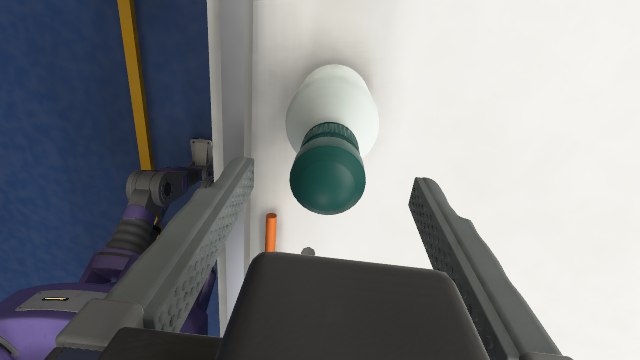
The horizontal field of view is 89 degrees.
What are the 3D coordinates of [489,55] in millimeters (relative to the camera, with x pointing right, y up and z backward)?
(149, 110, -288)

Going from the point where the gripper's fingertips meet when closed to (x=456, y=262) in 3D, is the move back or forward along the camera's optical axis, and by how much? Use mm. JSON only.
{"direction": "back", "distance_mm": 62}

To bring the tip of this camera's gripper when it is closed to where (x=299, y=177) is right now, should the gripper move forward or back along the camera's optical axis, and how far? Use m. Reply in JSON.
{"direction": "back", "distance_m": 0.029}

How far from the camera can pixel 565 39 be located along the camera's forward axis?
0.917ft

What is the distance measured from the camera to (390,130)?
1.053 feet

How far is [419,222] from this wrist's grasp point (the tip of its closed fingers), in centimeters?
4.7

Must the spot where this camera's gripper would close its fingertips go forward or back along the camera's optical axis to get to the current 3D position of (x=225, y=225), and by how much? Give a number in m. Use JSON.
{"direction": "back", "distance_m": 0.043}

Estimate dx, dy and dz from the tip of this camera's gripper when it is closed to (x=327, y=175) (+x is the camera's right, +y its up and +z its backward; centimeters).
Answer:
(-0.3, 0.3, 3.4)

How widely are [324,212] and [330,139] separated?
1.29 inches

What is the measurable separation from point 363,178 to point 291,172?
3.1cm

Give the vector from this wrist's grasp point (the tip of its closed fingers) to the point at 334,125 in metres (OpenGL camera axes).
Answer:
(0.001, 0.030, -0.002)

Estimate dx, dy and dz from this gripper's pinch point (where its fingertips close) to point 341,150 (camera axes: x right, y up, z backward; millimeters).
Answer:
(2, 13, 31)

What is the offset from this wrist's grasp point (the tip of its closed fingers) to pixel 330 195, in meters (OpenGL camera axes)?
(-0.002, -0.005, 0.031)

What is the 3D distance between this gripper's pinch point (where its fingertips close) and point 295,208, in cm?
20.0

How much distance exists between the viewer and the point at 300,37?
11.43 inches

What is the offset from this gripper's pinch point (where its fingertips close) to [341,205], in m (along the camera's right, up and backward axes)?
(0.003, -0.010, 0.026)

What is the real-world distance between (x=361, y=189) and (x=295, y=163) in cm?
3.1

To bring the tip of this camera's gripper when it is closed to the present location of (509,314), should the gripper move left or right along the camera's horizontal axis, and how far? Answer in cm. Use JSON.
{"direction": "right", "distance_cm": 4.3}

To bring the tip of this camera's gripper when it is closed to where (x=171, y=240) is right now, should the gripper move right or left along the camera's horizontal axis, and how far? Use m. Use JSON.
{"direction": "left", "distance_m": 0.052}

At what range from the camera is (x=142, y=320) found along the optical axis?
2.95 inches
